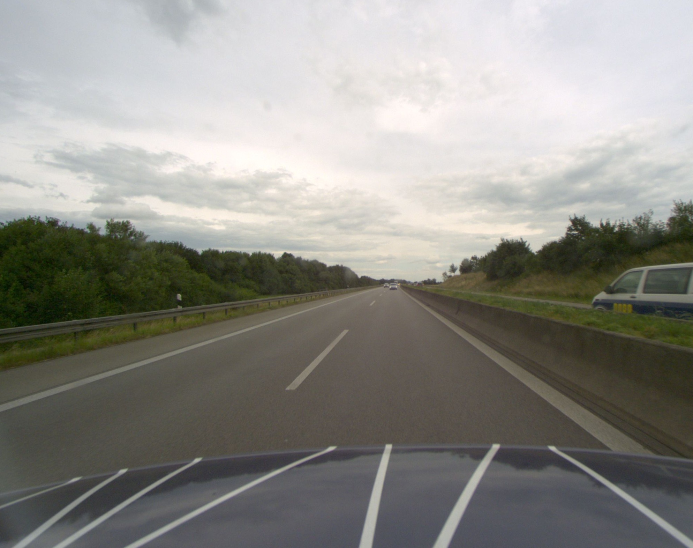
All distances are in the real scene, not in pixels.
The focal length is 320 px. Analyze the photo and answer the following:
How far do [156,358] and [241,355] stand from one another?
6.73 feet

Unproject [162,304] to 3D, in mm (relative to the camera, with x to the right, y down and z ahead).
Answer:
(-21038, 3652, 40558)

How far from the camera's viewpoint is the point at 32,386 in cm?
653

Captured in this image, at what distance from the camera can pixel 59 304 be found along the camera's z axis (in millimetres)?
25948

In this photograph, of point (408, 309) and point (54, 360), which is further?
point (408, 309)

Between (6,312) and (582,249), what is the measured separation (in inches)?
2032

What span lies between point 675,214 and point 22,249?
5986 centimetres

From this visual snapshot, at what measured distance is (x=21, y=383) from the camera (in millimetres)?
6791

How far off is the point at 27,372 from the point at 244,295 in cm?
4504

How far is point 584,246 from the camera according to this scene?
31.3 metres

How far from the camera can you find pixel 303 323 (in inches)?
562

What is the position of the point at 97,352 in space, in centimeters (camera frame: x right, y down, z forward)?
(-650, 213, 945)

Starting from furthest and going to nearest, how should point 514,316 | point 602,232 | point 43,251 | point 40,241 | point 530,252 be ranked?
point 530,252 > point 40,241 > point 43,251 > point 602,232 > point 514,316

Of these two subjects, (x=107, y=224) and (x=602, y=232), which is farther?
(x=107, y=224)

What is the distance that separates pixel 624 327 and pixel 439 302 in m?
12.2

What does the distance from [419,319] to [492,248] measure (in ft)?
227

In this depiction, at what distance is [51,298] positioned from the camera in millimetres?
25898

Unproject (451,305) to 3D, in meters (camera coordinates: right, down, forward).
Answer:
(4.74, 1.43, 13.42)

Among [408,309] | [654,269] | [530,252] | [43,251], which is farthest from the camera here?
[530,252]

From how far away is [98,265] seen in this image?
3588cm

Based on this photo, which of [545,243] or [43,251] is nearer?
[43,251]

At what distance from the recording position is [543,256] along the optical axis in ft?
139

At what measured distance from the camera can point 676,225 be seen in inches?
1031
